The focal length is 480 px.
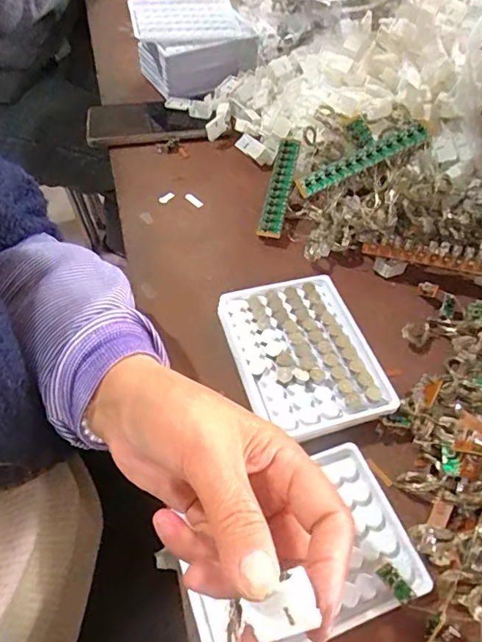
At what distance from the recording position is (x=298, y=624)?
0.186 m

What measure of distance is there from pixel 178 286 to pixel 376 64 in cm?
35.4

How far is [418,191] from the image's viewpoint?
42.1 cm

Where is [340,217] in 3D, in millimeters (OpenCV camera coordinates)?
(91, -95, 441)

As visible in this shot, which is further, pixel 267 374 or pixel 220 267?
pixel 220 267

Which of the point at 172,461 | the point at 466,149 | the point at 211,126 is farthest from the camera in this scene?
the point at 211,126

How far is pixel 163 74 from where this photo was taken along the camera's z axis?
0.603 meters

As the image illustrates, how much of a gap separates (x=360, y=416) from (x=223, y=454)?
0.142m

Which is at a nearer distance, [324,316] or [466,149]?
[324,316]

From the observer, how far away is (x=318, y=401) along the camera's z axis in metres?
0.334

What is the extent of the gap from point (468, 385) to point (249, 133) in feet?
1.232

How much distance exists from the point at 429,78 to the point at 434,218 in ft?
0.551

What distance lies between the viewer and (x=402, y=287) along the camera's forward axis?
0.428 metres

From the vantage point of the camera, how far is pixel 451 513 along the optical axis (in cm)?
29.3

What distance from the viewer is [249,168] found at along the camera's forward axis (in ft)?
1.782

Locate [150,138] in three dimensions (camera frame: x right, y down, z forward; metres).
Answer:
(-0.108, -0.217, 0.574)

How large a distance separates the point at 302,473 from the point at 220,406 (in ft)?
0.167

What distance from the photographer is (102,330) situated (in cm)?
27.8

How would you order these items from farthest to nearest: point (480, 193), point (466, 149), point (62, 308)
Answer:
point (466, 149) > point (480, 193) > point (62, 308)

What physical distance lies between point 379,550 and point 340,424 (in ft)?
0.255

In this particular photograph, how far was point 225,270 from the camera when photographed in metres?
0.441

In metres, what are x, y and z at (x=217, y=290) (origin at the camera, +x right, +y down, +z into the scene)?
(-0.021, -0.027, 0.428)

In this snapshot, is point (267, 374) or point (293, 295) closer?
point (267, 374)
